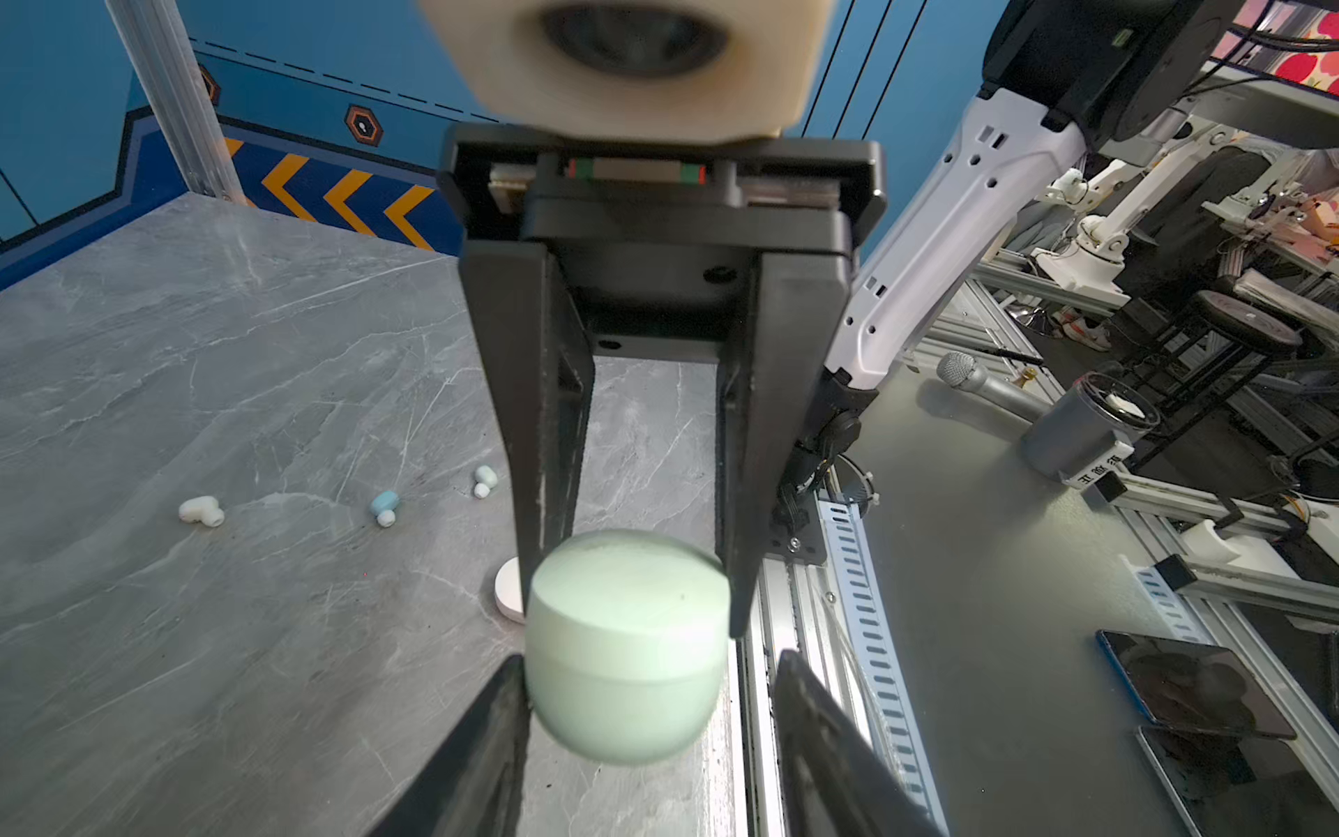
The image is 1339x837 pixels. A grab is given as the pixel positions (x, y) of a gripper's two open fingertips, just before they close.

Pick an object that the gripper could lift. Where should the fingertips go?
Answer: [[355, 529], [414, 492]]

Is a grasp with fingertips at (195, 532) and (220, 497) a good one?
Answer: Yes

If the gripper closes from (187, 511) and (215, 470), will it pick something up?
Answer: No

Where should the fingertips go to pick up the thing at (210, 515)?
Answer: [[189, 536], [220, 492]]

